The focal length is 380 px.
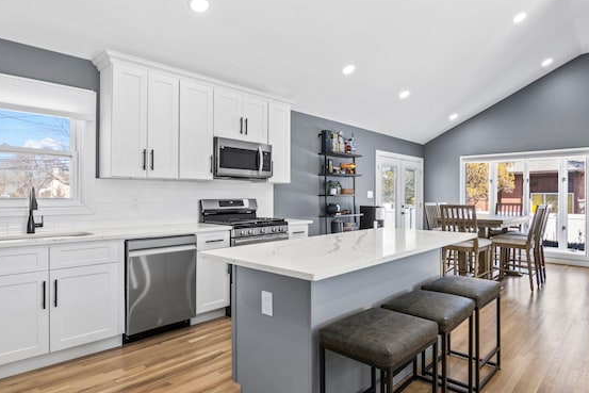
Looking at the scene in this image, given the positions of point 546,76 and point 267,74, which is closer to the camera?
point 267,74

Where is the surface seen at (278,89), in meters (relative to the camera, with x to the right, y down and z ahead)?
(-0.19, -1.30, 4.60)

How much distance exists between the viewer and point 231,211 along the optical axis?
439cm

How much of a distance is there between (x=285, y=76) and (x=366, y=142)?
2.64m

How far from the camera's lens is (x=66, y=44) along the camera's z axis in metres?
3.17

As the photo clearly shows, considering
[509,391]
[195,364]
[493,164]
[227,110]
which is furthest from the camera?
[493,164]

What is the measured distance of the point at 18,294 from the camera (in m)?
2.59

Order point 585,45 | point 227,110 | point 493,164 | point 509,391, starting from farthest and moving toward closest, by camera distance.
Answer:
1. point 493,164
2. point 585,45
3. point 227,110
4. point 509,391

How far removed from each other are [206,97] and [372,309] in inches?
111

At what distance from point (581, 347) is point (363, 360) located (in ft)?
7.97

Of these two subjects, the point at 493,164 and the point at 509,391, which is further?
the point at 493,164

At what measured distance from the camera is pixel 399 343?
5.24 ft

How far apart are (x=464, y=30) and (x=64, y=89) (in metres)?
4.28

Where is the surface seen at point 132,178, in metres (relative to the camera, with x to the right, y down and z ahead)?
(-1.47, -0.16, 3.47)

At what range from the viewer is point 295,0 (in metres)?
3.28

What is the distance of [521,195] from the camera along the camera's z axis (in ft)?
22.5

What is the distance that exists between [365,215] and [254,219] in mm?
2463

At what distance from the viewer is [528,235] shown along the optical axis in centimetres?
475

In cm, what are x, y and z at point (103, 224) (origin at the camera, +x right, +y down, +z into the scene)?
(-172, 25, 347)

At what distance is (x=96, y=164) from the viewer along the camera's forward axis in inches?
136

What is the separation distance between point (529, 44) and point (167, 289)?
5.69 meters

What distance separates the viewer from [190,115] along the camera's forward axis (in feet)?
12.3

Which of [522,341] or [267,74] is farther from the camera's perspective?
[267,74]
